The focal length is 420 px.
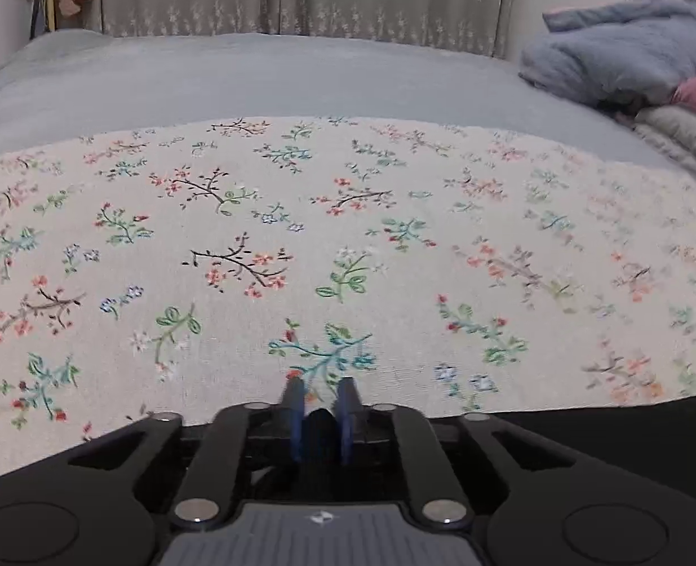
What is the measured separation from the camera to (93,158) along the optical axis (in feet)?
0.923

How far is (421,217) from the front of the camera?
26.1 centimetres

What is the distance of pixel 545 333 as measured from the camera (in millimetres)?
194

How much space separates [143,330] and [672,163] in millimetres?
827

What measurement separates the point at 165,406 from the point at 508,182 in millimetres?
300

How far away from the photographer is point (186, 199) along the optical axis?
24.5 cm

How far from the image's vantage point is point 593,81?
705 mm

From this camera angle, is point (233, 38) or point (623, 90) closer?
point (623, 90)

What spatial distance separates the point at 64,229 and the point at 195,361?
137 mm

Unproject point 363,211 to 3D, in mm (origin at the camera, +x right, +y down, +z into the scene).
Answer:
(10, -44, 257)

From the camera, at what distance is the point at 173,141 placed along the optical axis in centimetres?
31.0

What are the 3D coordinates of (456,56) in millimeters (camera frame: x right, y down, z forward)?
(296, -604, 984)

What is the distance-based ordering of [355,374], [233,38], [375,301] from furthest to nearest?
[233,38], [375,301], [355,374]

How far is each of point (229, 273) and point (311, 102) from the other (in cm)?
30.2

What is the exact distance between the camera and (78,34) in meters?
0.805

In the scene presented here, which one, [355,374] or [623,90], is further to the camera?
[623,90]

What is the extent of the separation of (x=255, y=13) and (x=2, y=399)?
1973mm

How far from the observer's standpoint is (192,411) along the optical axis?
0.466 feet

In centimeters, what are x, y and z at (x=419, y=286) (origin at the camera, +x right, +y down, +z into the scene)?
(3.6, 0.2, 21.0)

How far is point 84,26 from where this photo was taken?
1428mm

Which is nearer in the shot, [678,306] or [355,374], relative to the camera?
[355,374]

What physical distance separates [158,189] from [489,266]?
212 mm

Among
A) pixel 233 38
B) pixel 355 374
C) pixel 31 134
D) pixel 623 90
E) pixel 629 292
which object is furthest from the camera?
pixel 233 38
